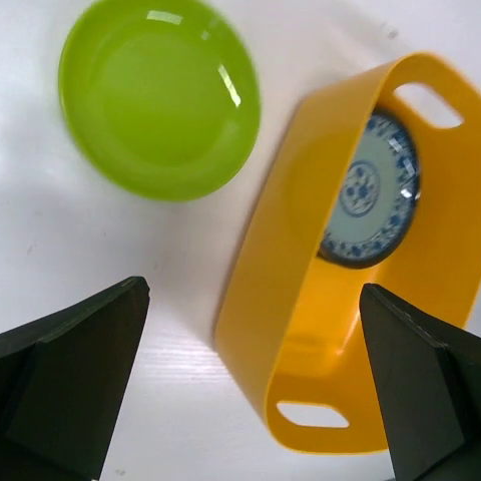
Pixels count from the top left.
Prompt: The yellow-orange rectangular plastic bin seen at <311, 311> left of the gripper?
Response: no

Prompt: Moving forward 2.7 in along where it's aimed, does the hand stay short of the yellow-orange rectangular plastic bin seen at <311, 311>?
Response: yes

Prompt: How much does the wrist need to advance for the fingertips to be even with the lime-green shallow plate seen at <159, 89>? Tell me briefly.
Response: Something like 7.6 in.

Prompt: What is the depth gap between the gripper fingertips and the grey-blue patterned plate seen at <373, 212>, along the approach direction only? Tell me briefly.
Response: Looks like 7.4 in.

